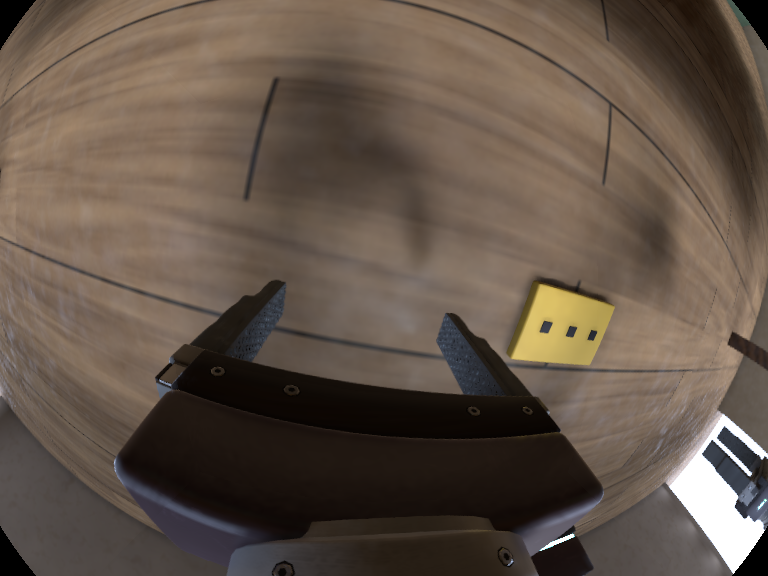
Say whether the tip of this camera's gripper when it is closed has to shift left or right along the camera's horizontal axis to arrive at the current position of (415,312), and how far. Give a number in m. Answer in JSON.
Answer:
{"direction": "right", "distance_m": 0.044}

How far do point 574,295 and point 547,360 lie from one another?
0.083 meters

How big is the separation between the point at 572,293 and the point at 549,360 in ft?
0.279

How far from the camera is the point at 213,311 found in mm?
245

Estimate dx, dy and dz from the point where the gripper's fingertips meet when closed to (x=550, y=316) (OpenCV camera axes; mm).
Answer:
(196, 14, 75)

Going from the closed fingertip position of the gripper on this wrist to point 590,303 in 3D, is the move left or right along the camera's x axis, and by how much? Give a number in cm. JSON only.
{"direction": "right", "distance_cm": 26.0}

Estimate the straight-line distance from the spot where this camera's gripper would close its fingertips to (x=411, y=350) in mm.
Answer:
108

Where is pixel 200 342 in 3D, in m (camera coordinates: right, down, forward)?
(-0.068, 0.020, 0.084)

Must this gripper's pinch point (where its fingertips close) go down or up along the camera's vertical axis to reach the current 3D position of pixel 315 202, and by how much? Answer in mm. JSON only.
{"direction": "up", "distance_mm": 92}

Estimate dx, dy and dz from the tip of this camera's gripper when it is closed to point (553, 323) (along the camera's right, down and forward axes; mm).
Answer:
(203, 22, 78)

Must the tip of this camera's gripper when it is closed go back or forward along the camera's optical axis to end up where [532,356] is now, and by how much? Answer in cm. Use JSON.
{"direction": "forward", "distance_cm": 8.8}

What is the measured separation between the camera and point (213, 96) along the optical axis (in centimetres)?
18.1

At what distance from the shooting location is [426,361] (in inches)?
10.97

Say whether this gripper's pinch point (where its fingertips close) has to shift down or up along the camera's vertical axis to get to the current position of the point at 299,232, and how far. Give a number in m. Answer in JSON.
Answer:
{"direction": "up", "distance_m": 0.067}

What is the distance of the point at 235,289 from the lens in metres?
0.241

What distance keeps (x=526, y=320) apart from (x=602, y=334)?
144mm

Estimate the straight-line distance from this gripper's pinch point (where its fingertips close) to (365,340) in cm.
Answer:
8.9

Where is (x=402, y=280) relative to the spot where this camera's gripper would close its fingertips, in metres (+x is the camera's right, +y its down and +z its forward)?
(0.030, -0.025, 0.066)

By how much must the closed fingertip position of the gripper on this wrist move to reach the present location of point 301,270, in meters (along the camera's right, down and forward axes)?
(-0.062, -0.034, 0.056)

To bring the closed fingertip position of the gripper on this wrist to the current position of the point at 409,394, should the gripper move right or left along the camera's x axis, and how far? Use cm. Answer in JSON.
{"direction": "right", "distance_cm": 2.1}
